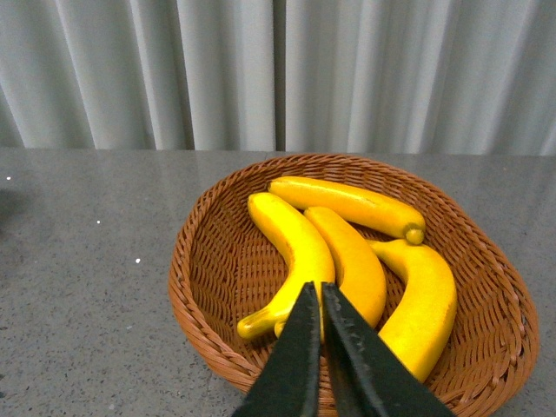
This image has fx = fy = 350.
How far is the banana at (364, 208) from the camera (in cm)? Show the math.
Physical span ~ 17.5 cm
Edge pixels: (273, 180), (425, 227)
Apparent span = sqrt((425 - 273)**2 + (227 - 180)**2) = 159 px
Depth = focal length * physical span / apparent span = 350 * 17.5 / 159 = 38.5 cm
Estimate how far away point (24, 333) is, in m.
0.285
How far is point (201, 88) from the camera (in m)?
0.609
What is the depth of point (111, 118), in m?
0.640
